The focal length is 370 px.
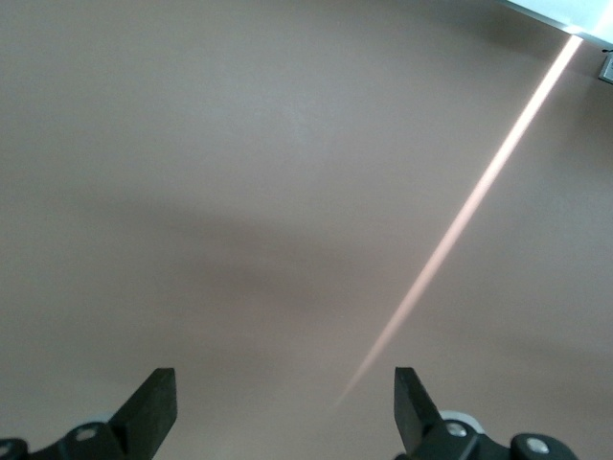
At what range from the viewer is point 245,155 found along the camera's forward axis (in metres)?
0.544

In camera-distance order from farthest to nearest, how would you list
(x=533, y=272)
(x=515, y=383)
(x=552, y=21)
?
(x=515, y=383)
(x=533, y=272)
(x=552, y=21)

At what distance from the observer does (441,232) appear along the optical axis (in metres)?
0.607

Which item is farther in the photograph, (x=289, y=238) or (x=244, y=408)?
(x=244, y=408)

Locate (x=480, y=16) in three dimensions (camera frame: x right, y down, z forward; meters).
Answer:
(0.251, -0.320, 0.541)

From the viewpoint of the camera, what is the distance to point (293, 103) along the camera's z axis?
0.536 metres

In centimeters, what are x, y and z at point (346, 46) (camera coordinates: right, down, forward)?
(5.3, -26.8, 52.8)

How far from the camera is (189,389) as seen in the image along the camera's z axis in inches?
24.11

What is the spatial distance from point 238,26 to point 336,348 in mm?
514

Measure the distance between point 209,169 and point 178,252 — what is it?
0.443 feet

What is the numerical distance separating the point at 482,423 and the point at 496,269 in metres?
0.305

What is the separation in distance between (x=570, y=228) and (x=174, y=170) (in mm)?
657

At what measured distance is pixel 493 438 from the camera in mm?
710

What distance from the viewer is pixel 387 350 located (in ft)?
2.103

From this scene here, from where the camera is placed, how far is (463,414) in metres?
0.689

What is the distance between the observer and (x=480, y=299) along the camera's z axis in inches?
25.27

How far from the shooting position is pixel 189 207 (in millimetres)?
550

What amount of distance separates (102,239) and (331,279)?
352 millimetres

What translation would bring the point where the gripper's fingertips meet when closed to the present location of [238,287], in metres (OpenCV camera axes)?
(-0.101, 0.023, 0.421)

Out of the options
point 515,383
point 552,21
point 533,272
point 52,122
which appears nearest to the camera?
point 52,122

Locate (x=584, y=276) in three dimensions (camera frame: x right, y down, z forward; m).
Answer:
(0.493, 0.076, 0.658)

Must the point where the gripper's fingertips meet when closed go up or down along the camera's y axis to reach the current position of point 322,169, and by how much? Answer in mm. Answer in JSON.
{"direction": "up", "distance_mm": 160}

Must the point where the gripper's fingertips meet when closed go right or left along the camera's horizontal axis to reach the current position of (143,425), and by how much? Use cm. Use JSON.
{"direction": "left", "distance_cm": 4.5}

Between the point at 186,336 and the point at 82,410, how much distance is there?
0.692ft

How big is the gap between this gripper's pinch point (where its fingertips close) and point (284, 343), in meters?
0.467

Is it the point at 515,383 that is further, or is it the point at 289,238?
the point at 515,383

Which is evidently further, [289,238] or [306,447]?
[306,447]
